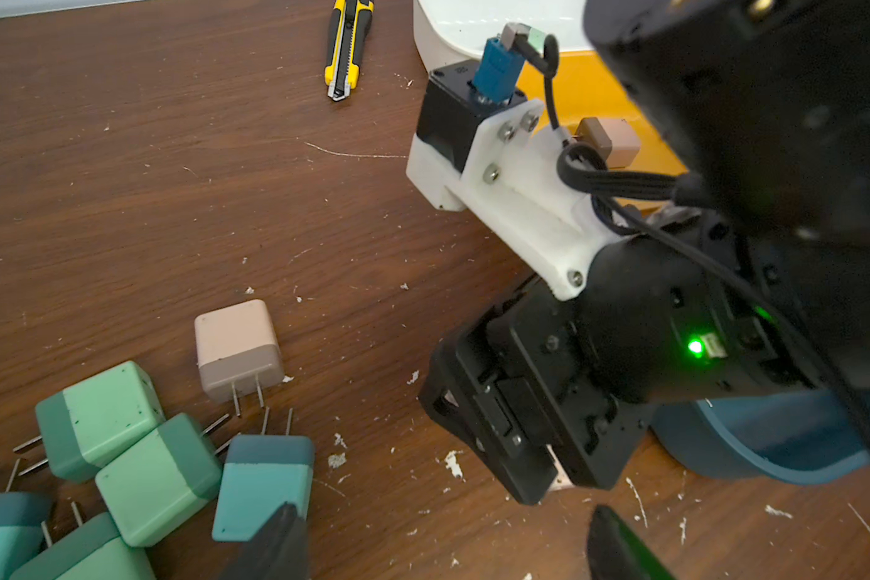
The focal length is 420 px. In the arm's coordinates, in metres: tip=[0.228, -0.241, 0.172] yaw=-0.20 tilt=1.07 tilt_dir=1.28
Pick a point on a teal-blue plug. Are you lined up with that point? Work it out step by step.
Teal-blue plug: pixel (269, 464)
Going straight down, the gripper lands at: (390, 552)
Gap right in the image ≈ -0.064 m
Gap up in the image ≈ 0.034 m
Image right, in the arm's axes = (cos(yaw), sin(yaw)) = (cos(-0.20), sin(-0.20)) = (0.980, -0.199)
Image up, in the arm's axes = (-sin(yaw), cos(yaw)) = (0.199, 0.980)
Move = gap right · image right + gap up · image up = -0.064 · (0.980, -0.199) + 0.034 · (0.199, 0.980) = (-0.056, 0.046) m
Target = tip + move = (0.228, -0.241) + (-0.056, 0.046) = (0.172, -0.195) m
Length of the move = √((-0.056)² + 0.046²) = 0.072 m
Lined up (within 0.02 m)? 0.072 ≥ 0.02, so no
